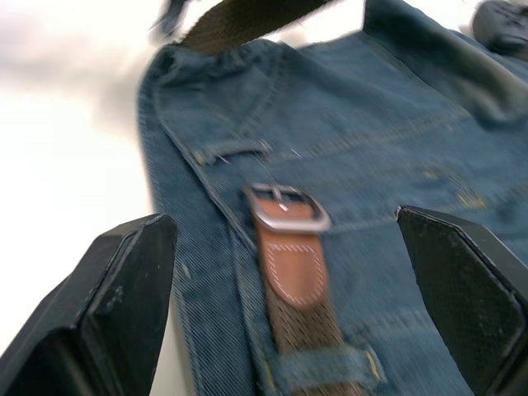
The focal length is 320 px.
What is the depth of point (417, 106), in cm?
28.2
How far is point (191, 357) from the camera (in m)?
0.132
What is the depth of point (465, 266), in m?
0.069
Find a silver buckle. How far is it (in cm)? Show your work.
Pixel: (322, 222)
Opposite edges: (251, 207), (325, 210)
Size in pixels = sqrt((325 - 251)**2 + (210 - 207)**2) = 74 px
Actual size ~ 4.1 cm
Depth = focal length * actual size / size in pixels = 320 * 4.1 / 74 = 17.7 cm
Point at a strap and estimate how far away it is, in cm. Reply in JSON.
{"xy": [303, 318], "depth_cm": 14.3}
